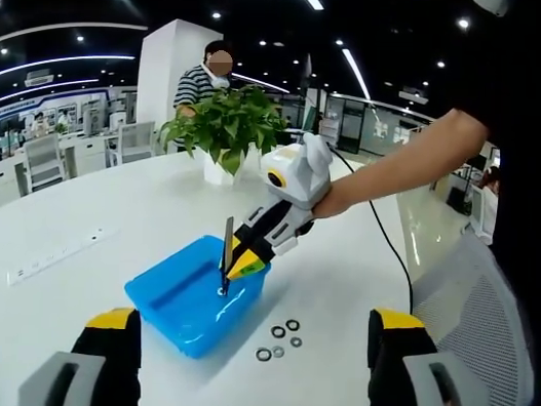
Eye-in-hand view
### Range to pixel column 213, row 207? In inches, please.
21.8in

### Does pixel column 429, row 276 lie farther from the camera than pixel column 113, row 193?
No

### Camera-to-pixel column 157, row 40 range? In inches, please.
92.9in

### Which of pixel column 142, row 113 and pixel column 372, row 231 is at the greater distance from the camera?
Pixel column 142, row 113

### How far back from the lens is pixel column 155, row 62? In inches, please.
98.4in

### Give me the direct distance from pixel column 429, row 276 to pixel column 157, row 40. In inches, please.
156.9in

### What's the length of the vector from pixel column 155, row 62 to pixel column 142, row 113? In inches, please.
35.9in

